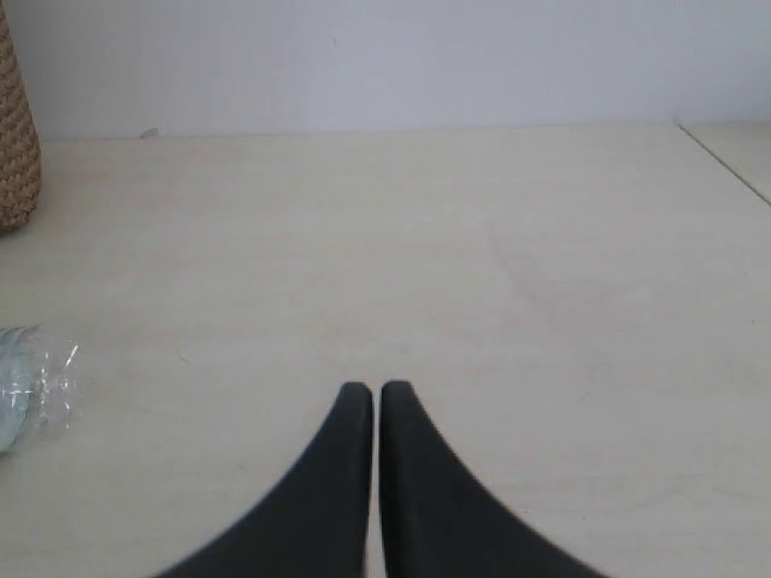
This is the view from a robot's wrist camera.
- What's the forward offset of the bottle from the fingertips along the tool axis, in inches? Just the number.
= 8.2
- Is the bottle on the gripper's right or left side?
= left
